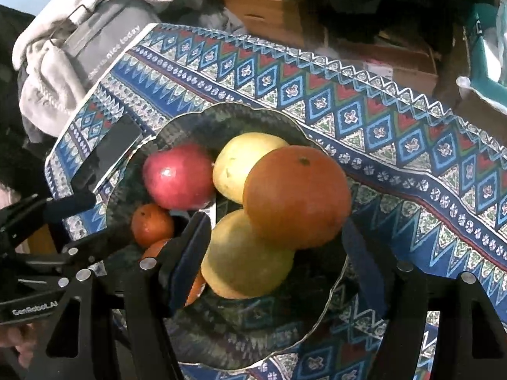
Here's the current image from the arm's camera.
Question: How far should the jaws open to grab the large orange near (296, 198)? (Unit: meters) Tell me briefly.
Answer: About 0.063m.

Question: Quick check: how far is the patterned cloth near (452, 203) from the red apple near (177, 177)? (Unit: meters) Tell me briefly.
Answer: Looks like 0.241m.

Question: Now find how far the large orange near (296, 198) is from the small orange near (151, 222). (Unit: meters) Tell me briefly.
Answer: roughly 0.157m

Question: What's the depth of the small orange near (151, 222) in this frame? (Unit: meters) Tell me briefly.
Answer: Roughly 0.201m.

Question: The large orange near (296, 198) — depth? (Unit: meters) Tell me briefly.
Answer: Approximately 0.123m.

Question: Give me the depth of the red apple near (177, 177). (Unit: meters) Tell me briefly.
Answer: The depth is 0.195m.

